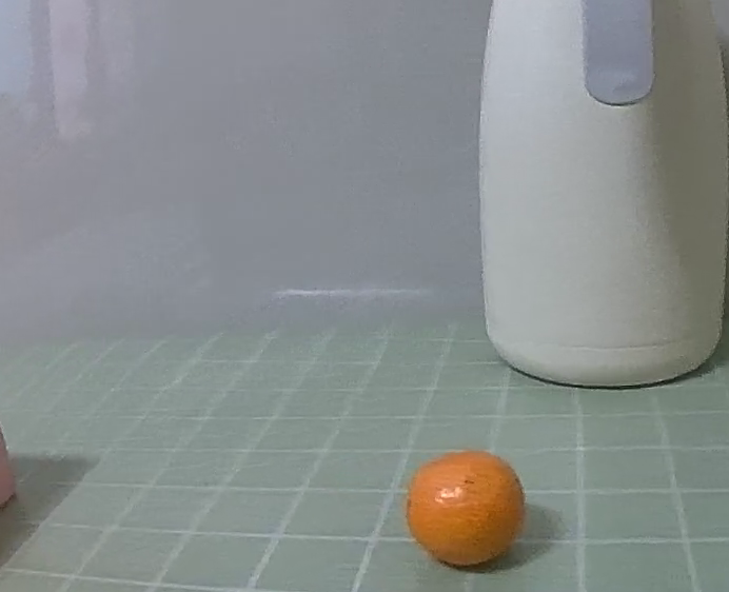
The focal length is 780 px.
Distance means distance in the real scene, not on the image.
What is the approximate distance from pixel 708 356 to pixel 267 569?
25.1 cm

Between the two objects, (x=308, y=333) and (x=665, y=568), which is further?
(x=308, y=333)

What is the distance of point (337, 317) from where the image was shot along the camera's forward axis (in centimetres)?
52.5

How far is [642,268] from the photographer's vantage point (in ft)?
1.126

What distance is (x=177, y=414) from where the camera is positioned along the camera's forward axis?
0.395 meters

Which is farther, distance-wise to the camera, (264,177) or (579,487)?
(264,177)

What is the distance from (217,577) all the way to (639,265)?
22.6 centimetres

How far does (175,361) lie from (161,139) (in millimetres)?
163

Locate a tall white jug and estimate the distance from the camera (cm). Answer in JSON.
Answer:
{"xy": [604, 153], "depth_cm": 33.1}

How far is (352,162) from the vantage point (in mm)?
500

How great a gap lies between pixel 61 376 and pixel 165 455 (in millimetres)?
161

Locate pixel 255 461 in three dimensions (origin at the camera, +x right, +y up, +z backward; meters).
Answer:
(-0.048, -0.070, -0.335)

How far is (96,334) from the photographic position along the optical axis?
589 millimetres

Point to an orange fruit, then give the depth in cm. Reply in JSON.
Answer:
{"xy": [464, 508], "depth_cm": 22.9}

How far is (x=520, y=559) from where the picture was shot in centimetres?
24.1

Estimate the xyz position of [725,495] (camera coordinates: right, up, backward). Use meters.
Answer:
(0.132, -0.071, -0.260)

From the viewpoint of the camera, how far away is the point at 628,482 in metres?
0.278

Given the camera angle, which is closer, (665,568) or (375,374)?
(665,568)

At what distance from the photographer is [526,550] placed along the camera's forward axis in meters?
0.246
